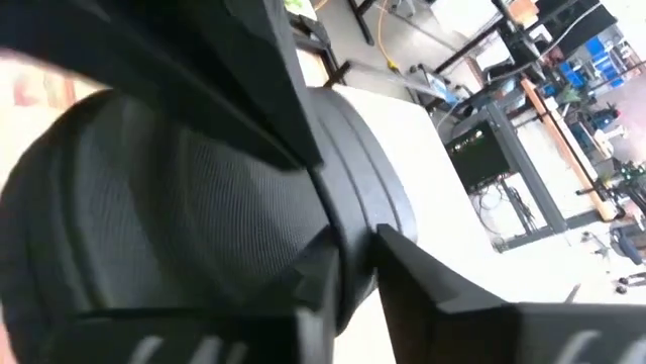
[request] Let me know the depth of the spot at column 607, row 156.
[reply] 264 cm.
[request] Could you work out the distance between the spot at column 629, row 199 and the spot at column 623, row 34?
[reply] 180 cm.
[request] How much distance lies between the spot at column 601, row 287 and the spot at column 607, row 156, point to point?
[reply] 172 cm.
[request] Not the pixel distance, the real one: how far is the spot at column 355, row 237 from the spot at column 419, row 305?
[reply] 4 cm.
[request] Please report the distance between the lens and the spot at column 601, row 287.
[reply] 349 cm.
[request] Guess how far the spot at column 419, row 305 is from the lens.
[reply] 7 cm.
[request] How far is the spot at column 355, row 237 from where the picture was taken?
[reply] 10 cm.
